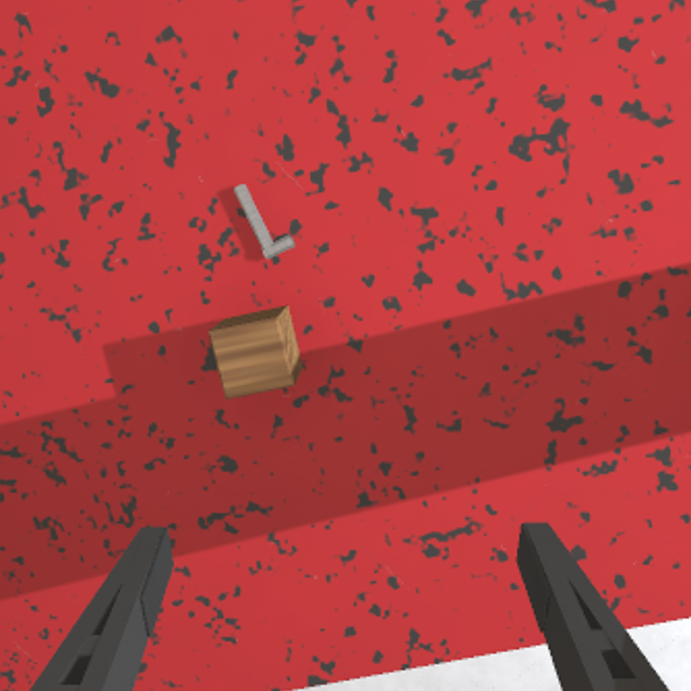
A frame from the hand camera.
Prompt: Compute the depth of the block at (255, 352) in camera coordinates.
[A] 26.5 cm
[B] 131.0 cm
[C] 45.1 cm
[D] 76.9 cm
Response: A

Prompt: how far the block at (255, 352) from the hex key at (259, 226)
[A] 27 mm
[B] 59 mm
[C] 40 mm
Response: B

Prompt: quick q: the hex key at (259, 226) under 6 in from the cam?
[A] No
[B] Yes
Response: A

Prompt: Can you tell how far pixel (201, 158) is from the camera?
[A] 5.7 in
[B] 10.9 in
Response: B

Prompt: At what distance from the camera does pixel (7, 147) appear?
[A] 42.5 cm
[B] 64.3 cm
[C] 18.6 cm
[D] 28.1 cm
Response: D

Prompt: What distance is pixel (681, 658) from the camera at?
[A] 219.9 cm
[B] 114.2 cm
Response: B

